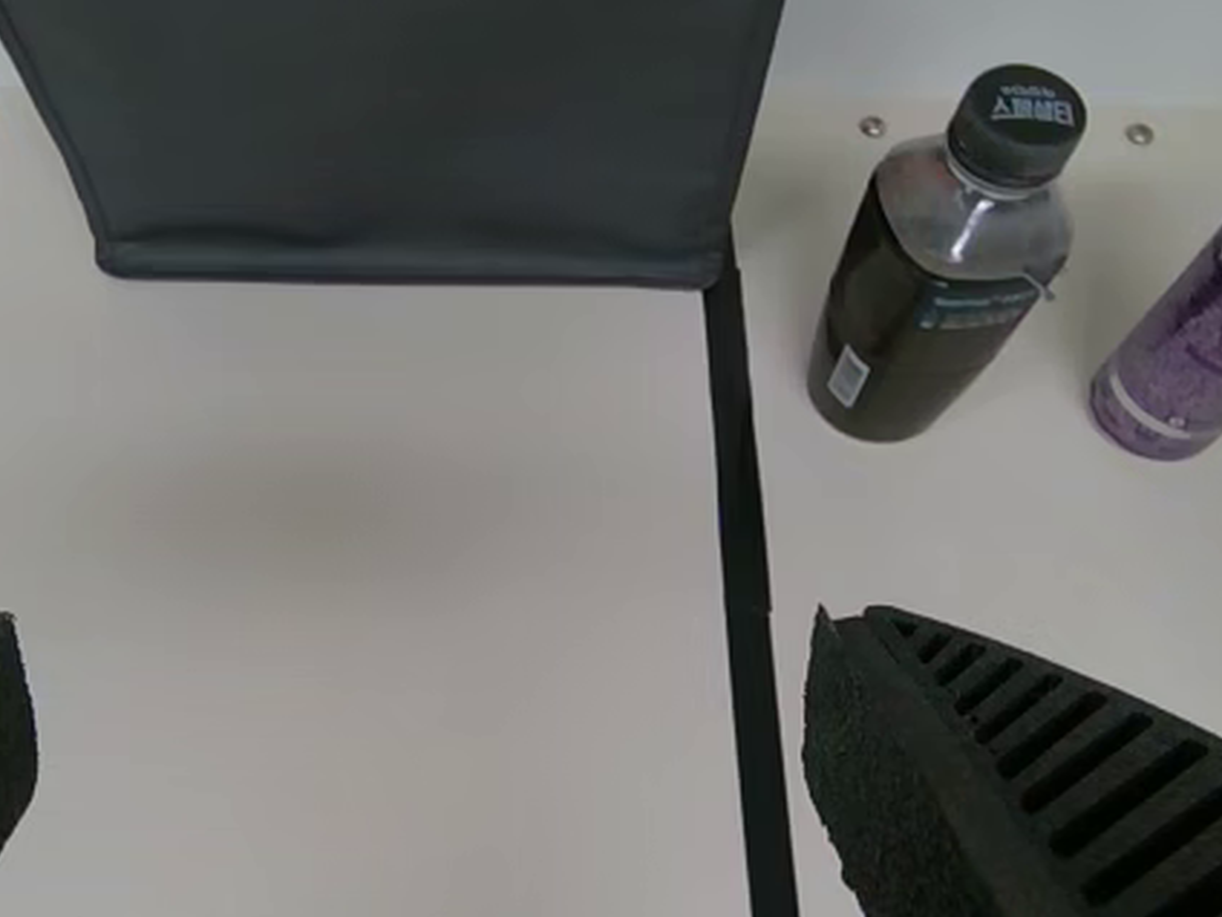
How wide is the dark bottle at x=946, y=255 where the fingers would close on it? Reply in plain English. Maybe 3 in.
